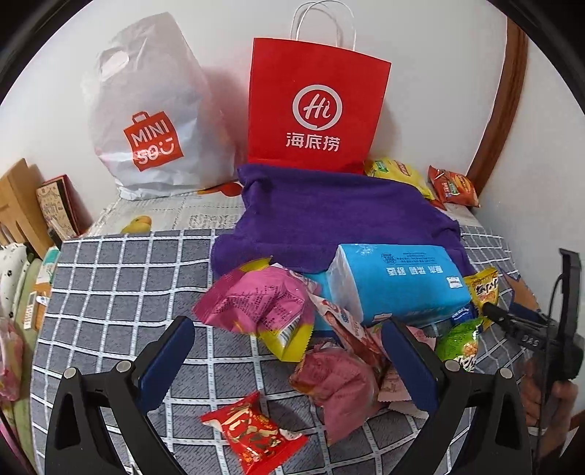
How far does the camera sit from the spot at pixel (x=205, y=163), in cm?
About 33 cm.
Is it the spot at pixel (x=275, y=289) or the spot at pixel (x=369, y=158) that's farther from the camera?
The spot at pixel (x=369, y=158).
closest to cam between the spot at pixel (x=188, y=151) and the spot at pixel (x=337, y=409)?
The spot at pixel (x=337, y=409).
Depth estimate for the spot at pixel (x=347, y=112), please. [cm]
About 32 cm.
